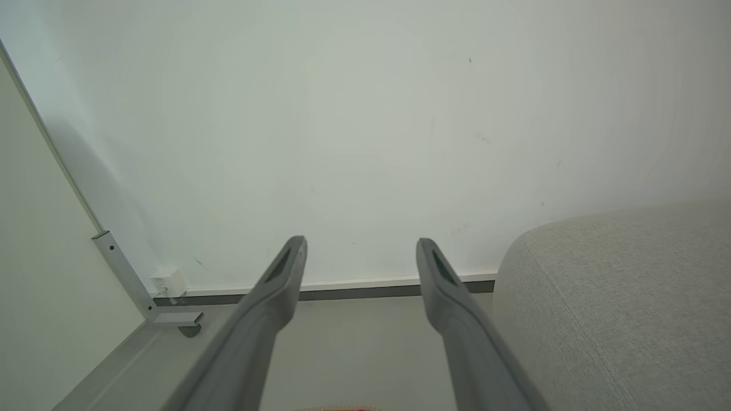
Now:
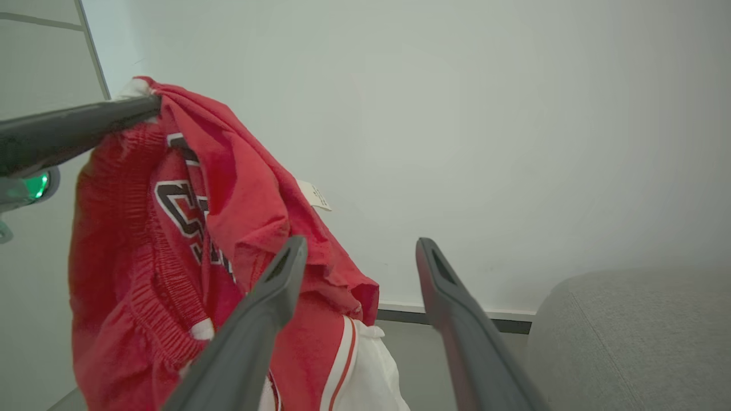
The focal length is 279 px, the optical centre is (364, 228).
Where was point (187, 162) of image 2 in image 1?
moved
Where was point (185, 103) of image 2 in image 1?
moved
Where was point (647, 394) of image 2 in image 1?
[598, 331]
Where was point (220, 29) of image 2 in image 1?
[141, 14]
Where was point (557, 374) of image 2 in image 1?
[519, 324]
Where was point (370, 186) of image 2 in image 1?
[328, 167]
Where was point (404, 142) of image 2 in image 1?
[355, 118]
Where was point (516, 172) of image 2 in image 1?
[468, 137]
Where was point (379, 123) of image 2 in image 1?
[327, 100]
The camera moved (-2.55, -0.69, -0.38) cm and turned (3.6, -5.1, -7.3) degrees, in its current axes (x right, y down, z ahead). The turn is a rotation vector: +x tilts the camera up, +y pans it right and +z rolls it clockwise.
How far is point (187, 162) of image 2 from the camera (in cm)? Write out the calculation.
In image 1: it moved, so can't triangulate
Depth by eye ≈ 16.9 cm
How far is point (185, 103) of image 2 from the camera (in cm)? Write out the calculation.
In image 1: it moved, so can't triangulate
Depth by eye ≈ 16.1 cm
